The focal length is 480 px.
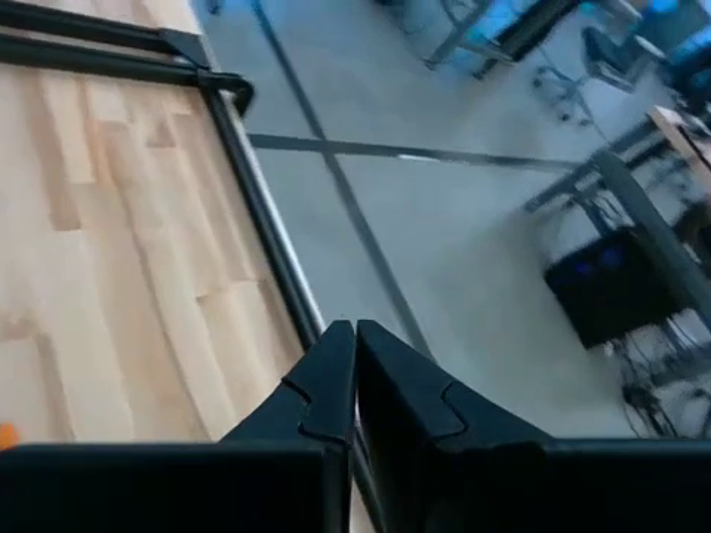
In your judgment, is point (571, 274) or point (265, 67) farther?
point (571, 274)

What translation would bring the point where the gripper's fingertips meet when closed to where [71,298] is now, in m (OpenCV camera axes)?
(-0.246, 0.010, 0.283)

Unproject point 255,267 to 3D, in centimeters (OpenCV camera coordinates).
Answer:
(-11.2, 0.1, 52.6)

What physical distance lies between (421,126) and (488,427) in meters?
2.86

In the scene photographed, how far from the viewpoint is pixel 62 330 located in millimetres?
376

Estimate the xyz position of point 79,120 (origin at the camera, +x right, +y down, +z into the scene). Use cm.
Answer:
(-29.0, -15.3, 47.9)

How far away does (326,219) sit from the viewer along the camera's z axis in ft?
6.33

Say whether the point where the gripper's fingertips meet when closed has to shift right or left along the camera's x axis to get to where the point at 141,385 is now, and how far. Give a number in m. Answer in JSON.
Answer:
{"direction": "left", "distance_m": 0.184}

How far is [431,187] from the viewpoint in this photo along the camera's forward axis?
2513 mm

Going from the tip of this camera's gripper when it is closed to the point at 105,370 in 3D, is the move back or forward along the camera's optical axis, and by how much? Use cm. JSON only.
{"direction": "forward", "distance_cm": 27.3}

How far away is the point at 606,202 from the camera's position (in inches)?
110.78

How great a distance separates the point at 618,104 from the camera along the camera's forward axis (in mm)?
4392

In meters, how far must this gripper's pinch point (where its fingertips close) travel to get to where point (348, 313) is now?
1.65

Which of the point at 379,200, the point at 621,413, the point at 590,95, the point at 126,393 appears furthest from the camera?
the point at 590,95

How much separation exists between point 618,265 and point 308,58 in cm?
184.6

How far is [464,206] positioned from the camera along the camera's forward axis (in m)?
2.60

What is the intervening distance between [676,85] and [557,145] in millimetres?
1133

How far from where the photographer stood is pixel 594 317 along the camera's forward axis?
2.47 metres

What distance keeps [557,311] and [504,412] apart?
2730 millimetres

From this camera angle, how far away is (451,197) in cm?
256.6

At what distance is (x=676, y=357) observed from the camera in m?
2.50

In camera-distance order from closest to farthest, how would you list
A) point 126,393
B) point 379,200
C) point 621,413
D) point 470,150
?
point 126,393, point 379,200, point 621,413, point 470,150

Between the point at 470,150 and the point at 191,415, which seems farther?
the point at 470,150

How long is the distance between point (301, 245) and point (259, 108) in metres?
0.69

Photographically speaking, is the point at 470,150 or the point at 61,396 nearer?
the point at 61,396

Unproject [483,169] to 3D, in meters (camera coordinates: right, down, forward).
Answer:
(0.762, -0.583, 2.930)

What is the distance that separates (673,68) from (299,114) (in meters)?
3.39
